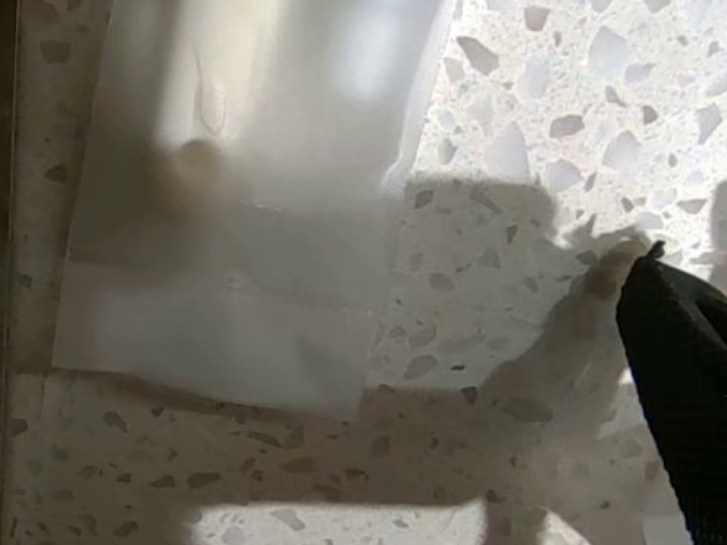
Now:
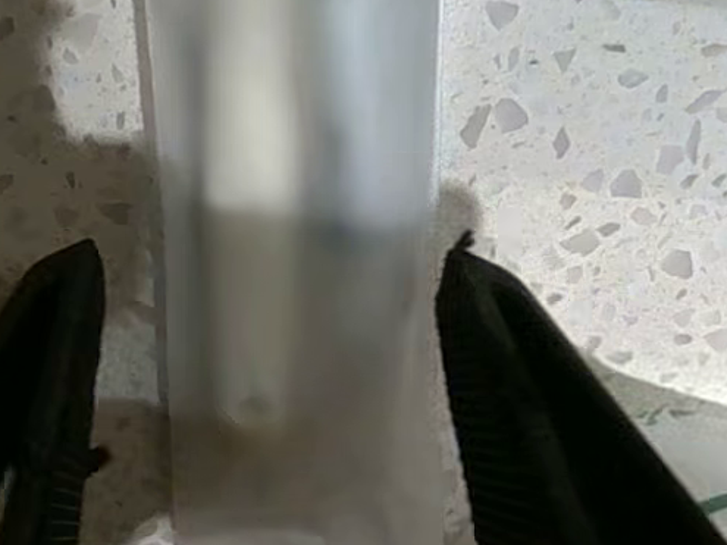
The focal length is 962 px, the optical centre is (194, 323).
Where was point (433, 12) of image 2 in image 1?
out of view
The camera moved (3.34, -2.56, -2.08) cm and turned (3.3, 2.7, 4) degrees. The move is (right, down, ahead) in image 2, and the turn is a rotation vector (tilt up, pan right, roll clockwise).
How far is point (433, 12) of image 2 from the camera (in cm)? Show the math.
Match in image 1: out of view, so can't triangulate
Estimated depth ~ 12.1 cm
